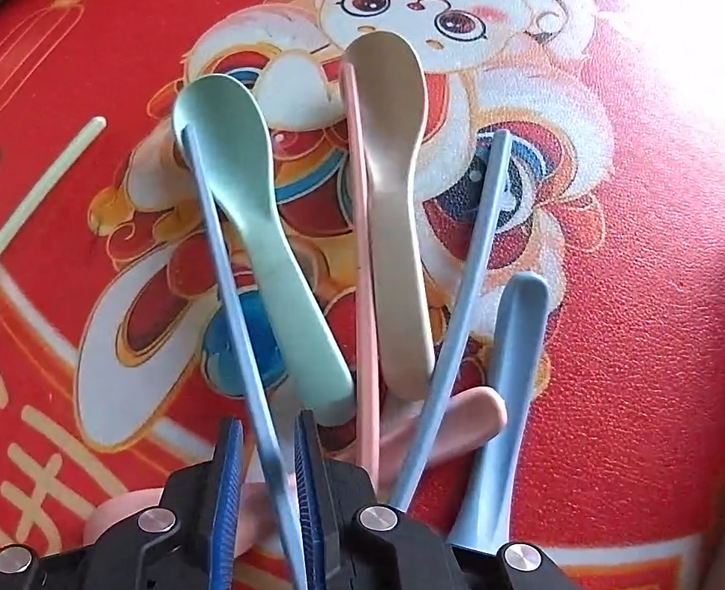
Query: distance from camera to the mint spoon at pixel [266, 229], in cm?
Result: Roughly 14.8cm from the viewpoint.
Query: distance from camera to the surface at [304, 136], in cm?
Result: Roughly 18.6cm from the viewpoint.
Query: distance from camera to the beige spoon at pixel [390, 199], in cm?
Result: Roughly 15.0cm from the viewpoint.
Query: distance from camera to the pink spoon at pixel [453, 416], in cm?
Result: Roughly 13.0cm from the viewpoint.
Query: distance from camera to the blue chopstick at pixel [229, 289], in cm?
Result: Roughly 14.2cm from the viewpoint.
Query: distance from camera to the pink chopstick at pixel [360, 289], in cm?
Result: Roughly 14.4cm from the viewpoint.
